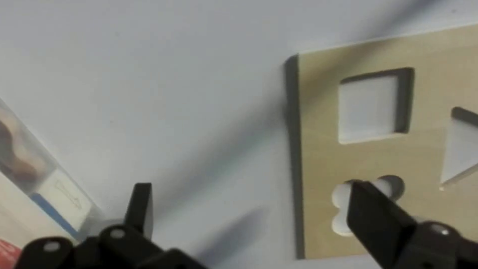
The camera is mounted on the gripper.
Q: how far away is the square cutout at (374, 93) from the camera in this shot
[inches]
A: approximately 7 inches
Q: Would the square cutout at (374, 93) go between two walls 2 inches apart?
A: yes
Q: Tell me the distance between the camera and the triangular cutout at (475, 133). [inches]
A: approximately 7 inches
